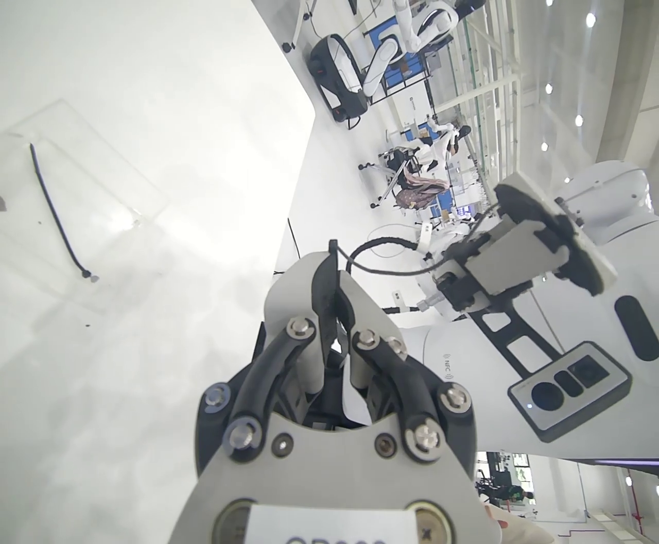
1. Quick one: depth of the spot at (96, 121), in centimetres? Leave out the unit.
19.4
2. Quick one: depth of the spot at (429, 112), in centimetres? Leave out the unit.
438.7
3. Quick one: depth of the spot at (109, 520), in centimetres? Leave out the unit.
15.1
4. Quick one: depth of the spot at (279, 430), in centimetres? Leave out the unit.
6.2
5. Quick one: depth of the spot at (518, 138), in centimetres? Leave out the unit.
479.6
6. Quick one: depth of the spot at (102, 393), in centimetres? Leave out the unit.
16.8
